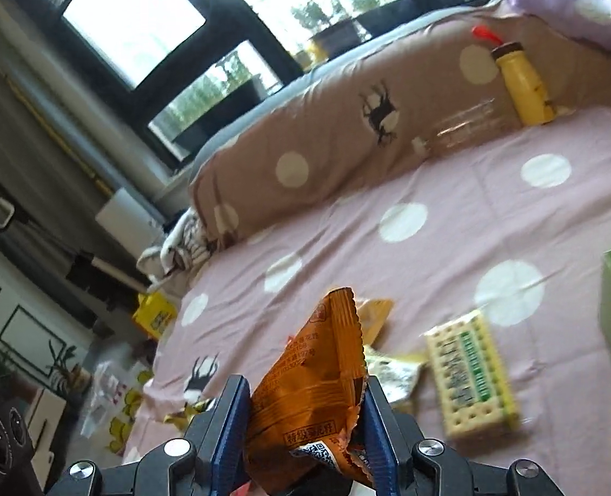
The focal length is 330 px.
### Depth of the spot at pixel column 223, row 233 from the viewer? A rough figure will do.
about 731 mm

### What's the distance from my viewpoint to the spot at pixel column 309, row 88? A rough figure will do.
about 595 mm

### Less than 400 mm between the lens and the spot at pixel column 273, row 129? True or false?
false

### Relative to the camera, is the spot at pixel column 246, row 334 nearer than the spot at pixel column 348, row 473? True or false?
false

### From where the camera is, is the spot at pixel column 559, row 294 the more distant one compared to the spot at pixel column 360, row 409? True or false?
true

